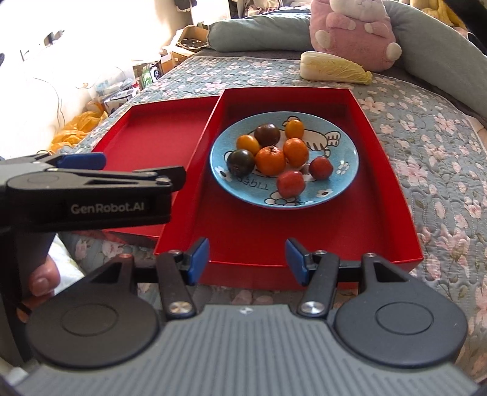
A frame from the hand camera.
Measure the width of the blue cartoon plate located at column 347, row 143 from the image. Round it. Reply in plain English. The physical width of the blue cartoon plate located at column 347, row 143 comes out to 20 centimetres.
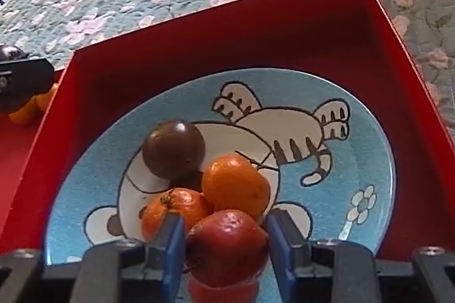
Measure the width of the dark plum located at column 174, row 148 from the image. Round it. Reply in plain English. The physical width of the dark plum located at column 174, row 148 comes out to 4 centimetres.
